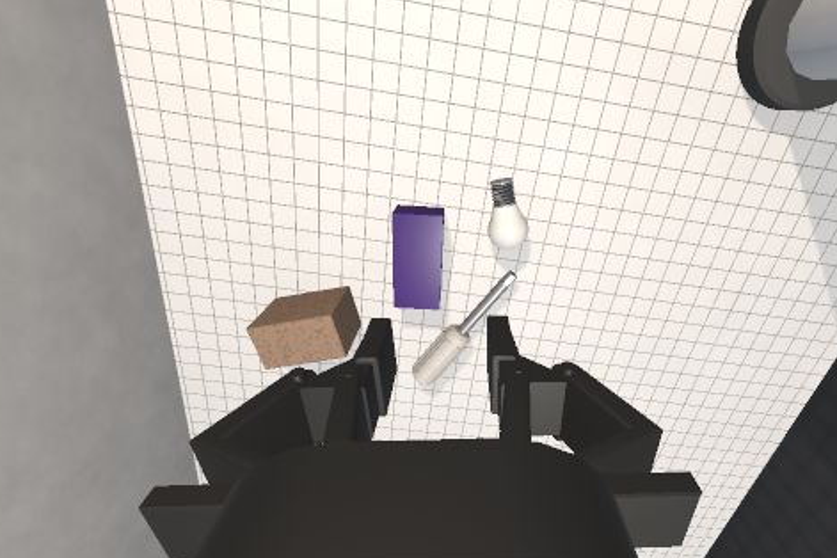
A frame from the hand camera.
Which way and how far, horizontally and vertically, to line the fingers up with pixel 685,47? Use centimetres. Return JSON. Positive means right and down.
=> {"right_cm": 15.4, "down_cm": -11.2}
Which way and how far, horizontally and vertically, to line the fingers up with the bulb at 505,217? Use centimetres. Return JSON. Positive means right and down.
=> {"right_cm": 3.9, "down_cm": -0.8}
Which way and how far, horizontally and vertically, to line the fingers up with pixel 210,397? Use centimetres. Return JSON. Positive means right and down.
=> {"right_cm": -22.8, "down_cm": 16.8}
